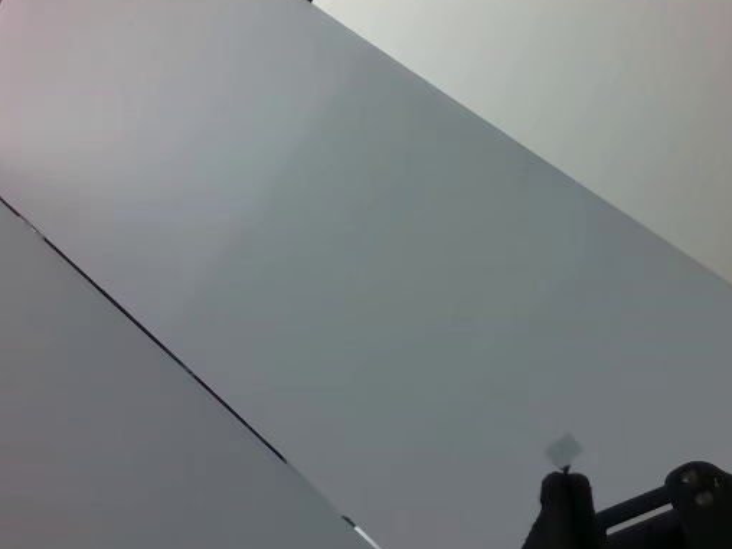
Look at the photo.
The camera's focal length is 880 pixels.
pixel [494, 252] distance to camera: 75.7 centimeters
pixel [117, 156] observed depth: 88.8 centimeters
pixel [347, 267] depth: 80.3 centimeters
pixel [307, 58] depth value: 81.3 centimeters
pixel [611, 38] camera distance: 143.3 centimeters
